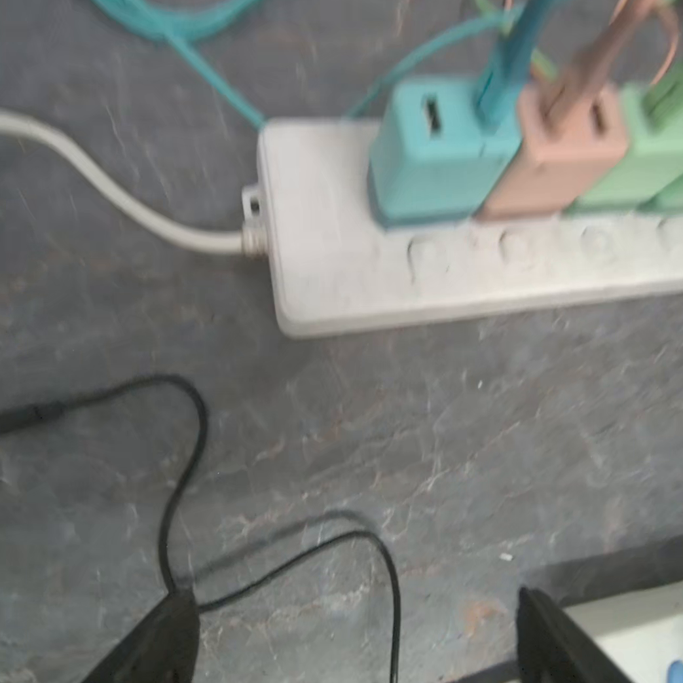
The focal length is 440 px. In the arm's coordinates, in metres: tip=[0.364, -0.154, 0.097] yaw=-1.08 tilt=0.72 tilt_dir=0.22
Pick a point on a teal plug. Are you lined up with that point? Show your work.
Teal plug: at (433, 155)
Where the gripper would land if lowered vertically: (309, 537)
Gap right in the picture ≈ 0.026 m
Gap up in the picture ≈ 0.112 m
Picture right, in the arm's axes = (cos(yaw), sin(yaw)) = (cos(-1.08), sin(-1.08)) = (0.471, -0.882)
Picture up, in the arm's axes = (-sin(yaw), cos(yaw)) = (0.882, 0.471)
Move = gap right * picture right + gap up * picture up = 0.026 * (0.471, -0.882) + 0.112 * (0.882, 0.471) = (0.111, 0.030) m
New position = tip + move = (0.364, -0.154) + (0.111, 0.030) = (0.475, -0.124) m
Distance to move = sqrt(0.111^2 + 0.030^2) = 0.115 m
Lined up (within 0.02 m)? 0.115 >= 0.02, so no
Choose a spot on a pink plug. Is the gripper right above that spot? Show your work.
Pink plug: at (563, 155)
Where the gripper would land if lowered vertically: (309, 537)
Gap right in the picture ≈ 0.072 m
Gap up in the picture ≈ 0.119 m
Picture right, in the arm's axes = (cos(yaw), sin(yaw)) = (cos(-1.08), sin(-1.08)) = (0.471, -0.882)
Picture up, in the arm's axes = (-sin(yaw), cos(yaw)) = (0.882, 0.471)
Move = gap right * picture right + gap up * picture up = 0.072 * (0.471, -0.882) + 0.119 * (0.882, 0.471) = (0.139, -0.007) m
New position = tip + move = (0.364, -0.154) + (0.139, -0.007) = (0.503, -0.161) m
Distance to move = sqrt(0.139^2 + (-0.007)^2) = 0.139 m
Lined up (within 0.02 m)? 0.139 >= 0.02, so no
